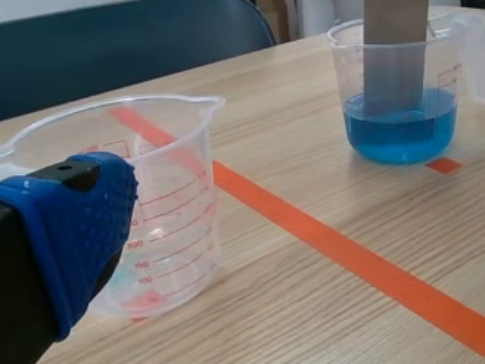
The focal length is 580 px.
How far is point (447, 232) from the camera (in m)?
0.320
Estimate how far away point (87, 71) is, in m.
0.696
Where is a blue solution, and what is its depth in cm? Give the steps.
Pixel: (414, 134)
Edges: (347, 132), (454, 123)
Apparent span = √((454 - 347)² + (132 - 123)²) = 107 px
True span ≈ 7.3 cm
Distance = focal length · true span / apparent span = 580 · 7.3 / 107 = 39.6 cm
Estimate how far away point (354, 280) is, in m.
0.289
